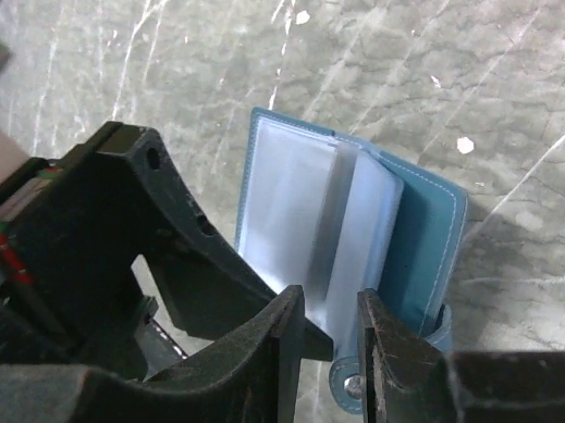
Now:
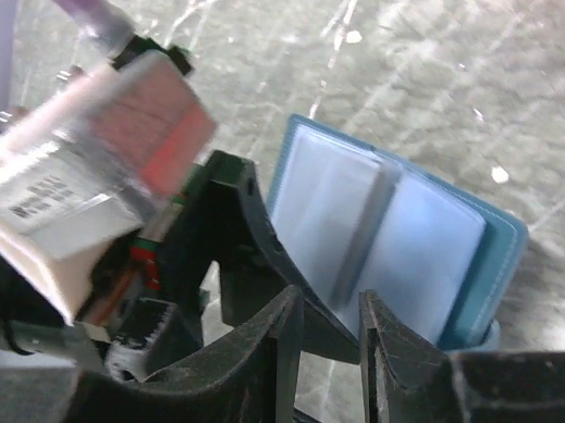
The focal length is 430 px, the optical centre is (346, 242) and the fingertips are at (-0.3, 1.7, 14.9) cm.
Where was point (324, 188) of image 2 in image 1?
[287, 180]
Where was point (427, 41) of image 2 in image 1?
[375, 10]
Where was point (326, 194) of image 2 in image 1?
[289, 186]
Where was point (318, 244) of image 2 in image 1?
[286, 238]
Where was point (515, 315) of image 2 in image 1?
[497, 297]
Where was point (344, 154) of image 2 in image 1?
[302, 142]
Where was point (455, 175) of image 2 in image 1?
[419, 151]
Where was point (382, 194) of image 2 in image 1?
[343, 179]
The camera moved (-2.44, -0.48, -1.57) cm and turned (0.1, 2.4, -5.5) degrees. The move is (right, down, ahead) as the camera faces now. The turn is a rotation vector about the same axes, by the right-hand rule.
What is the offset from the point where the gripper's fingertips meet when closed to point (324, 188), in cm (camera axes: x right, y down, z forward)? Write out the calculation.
In image 1: (287, 180)
Lens distortion: small
With the camera's turn undone = (287, 180) rotated by (-0.1, -2.4, 5.5) degrees = (275, 174)
Shift in x = 275 − 324 = -49 px
Pixels from centre = 275 − 346 = -71 px
Depth = (focal length × move right − pixels from centre × move ahead) ÷ shift = (430 × (-2.44) − (-71) × (-1.57)) ÷ (-49) = (-1049.2 − 111.47) ÷ (-49) = -1160.67 ÷ (-49) = 23.7 cm
Right of the camera = (x − centre x) × depth ÷ focal length = (324 − 346) × 23.7 ÷ 430 = -1.2 cm
Down from the camera = (y − centre y) × depth ÷ focal length = (188 − 242) × 23.7 ÷ 430 = -3.0 cm
From the fingertips = (right, down, depth) − fingertips = (-1.2, -3.0, 23.7) − (-0.3, 1.7, 14.9) = (-0.9, -4.7, 8.8) cm
Between the fingers? no
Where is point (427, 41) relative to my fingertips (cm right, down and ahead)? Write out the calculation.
In image 1: (375, 10)
Lens distortion: small
With the camera's turn undone = (375, 10) rotated by (-0.1, -2.4, 5.5) degrees = (379, 15)
Shift in x = 379 − 427 = -48 px
Pixels from centre = 379 − 346 = 33 px
Depth = (focal length × move right − pixels from centre × move ahead) ÷ shift = (430 × (-2.44) − 33 × (-1.57)) ÷ (-48) = (-1049.2 − (-51.81)) ÷ (-48) = -997.39 ÷ (-48) = 20.8 cm
Right of the camera = (x − centre x) × depth ÷ focal length = (427 − 346) × 20.8 ÷ 430 = 3.9 cm
Down from the camera = (y − centre y) × depth ÷ focal length = (41 − 242) × 20.8 ÷ 430 = -9.7 cm
From the fingertips = (right, down, depth) − fingertips = (3.9, -9.7, 20.8) − (-0.3, 1.7, 14.9) = (4.2, -11.4, 5.9) cm
Between the fingers? no
